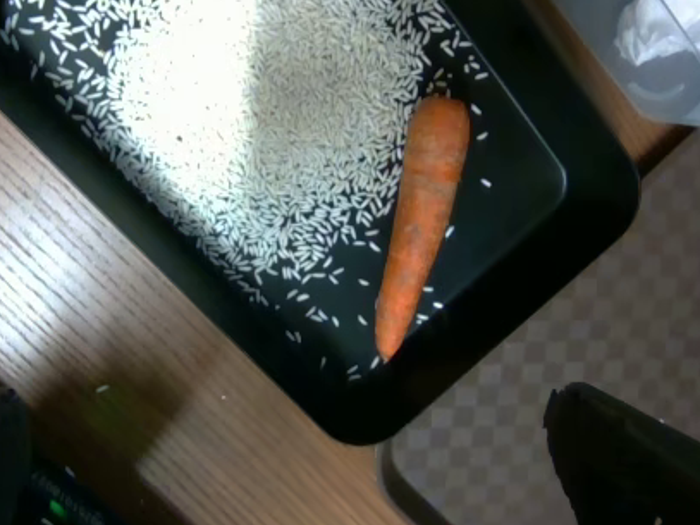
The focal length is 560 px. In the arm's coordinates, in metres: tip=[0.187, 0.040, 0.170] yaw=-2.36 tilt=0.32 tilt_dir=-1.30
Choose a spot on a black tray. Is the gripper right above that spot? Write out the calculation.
Black tray: pixel (539, 228)
Going straight down, the gripper lands at: (223, 220)
Gap right in the picture: about 0.165 m
Gap up in the picture: about -0.006 m
Picture right, in the arm's axes = (cos(yaw), sin(yaw)) = (cos(-2.36), sin(-2.36)) = (-0.710, -0.704)
Picture up, in the arm's axes = (-sin(yaw), cos(yaw)) = (0.704, -0.710)
Move = gap right * picture right + gap up * picture up = 0.165 * (-0.710, -0.704) + (-0.006) * (0.704, -0.710) = (-0.121, -0.112) m
New position = tip + move = (0.187, 0.040) + (-0.121, -0.112) = (0.066, -0.072) m
Distance to move = sqrt((-0.121)^2 + (-0.112)^2) = 0.165 m
Lined up (within 0.02 m)? 0.165 >= 0.02, so no
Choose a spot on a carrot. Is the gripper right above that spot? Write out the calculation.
Carrot: pixel (439, 136)
Going straight down, the gripper lands at: (223, 220)
Gap right in the picture: about 0.095 m
Gap up in the picture: about 0.042 m
Picture right, in the arm's axes = (cos(yaw), sin(yaw)) = (cos(-2.36), sin(-2.36)) = (-0.710, -0.704)
Picture up, in the arm's axes = (-sin(yaw), cos(yaw)) = (0.704, -0.710)
Move = gap right * picture right + gap up * picture up = 0.095 * (-0.710, -0.704) + 0.042 * (0.704, -0.710) = (-0.038, -0.097) m
New position = tip + move = (0.187, 0.040) + (-0.038, -0.097) = (0.149, -0.057) m
Distance to move = sqrt((-0.038)^2 + (-0.097)^2) = 0.104 m
Lined up (within 0.02 m)? 0.104 >= 0.02, so no
